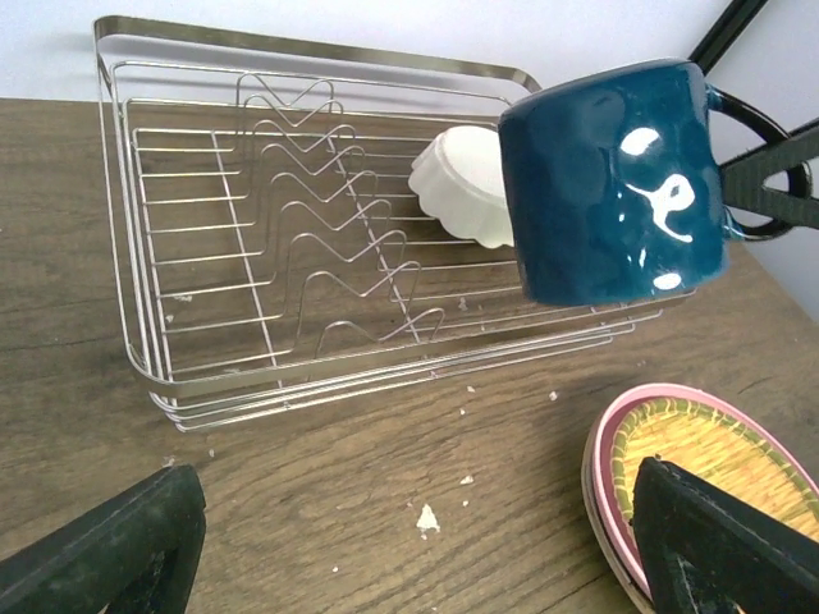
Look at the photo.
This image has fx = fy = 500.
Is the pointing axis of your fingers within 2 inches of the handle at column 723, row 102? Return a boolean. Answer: False
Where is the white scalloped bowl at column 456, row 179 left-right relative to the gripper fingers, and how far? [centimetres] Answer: 3.6 centimetres right
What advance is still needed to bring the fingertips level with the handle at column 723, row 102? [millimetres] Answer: 143 millimetres
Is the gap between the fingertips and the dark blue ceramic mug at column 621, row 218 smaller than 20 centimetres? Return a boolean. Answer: True
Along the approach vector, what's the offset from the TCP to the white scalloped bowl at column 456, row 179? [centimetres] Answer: 38.7 centimetres
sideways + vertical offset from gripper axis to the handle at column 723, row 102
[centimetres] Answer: 12.3 centimetres right, then 6.4 centimetres up
